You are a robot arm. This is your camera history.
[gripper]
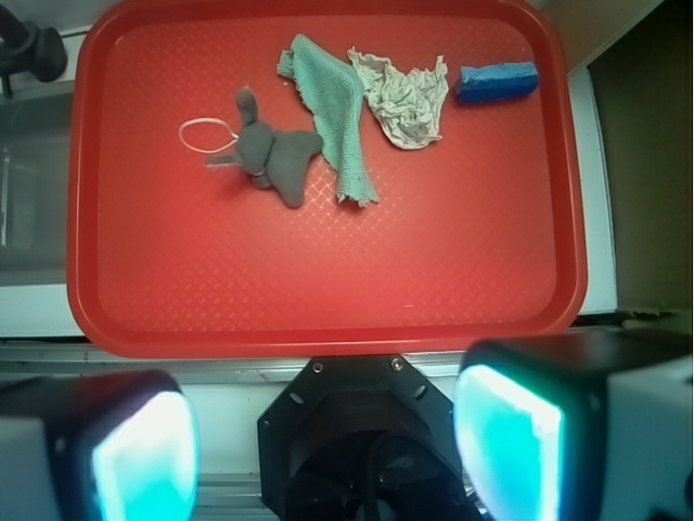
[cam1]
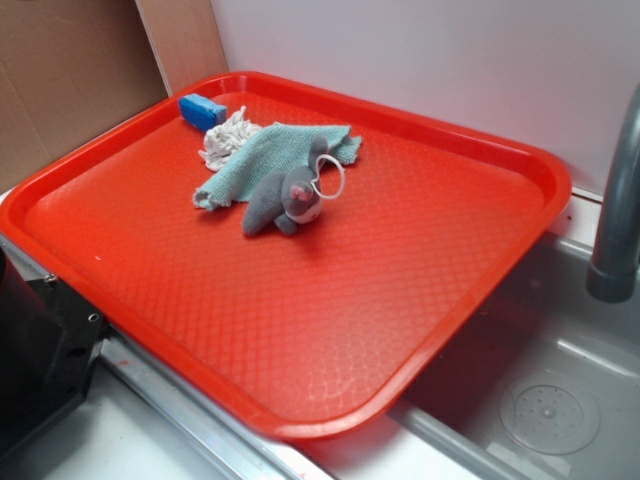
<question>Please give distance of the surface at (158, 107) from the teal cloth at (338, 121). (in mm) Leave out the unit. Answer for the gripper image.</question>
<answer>151</answer>
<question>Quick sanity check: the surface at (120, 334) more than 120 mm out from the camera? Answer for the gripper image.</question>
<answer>yes</answer>
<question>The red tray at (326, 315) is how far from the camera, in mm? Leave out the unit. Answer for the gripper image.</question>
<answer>281</answer>
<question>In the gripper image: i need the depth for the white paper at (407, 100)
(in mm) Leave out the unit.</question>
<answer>262</answer>
